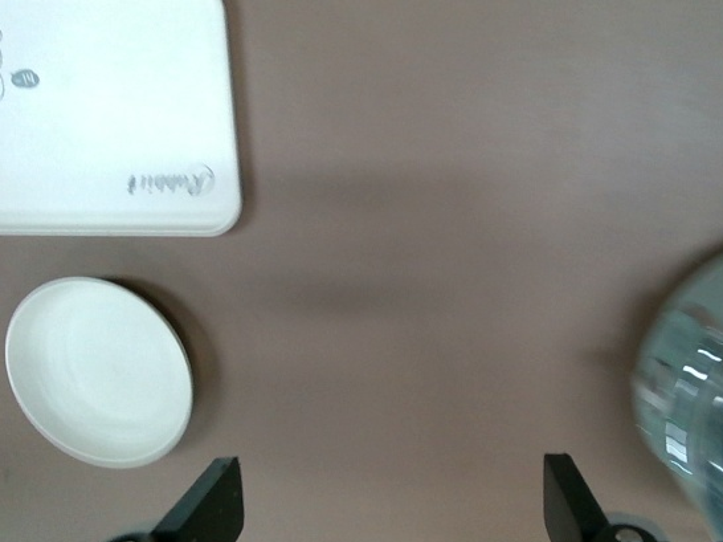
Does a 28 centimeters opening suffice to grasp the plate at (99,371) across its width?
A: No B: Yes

B

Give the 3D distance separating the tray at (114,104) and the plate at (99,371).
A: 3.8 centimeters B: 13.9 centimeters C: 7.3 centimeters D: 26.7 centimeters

D

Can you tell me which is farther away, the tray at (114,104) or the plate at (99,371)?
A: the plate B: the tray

A

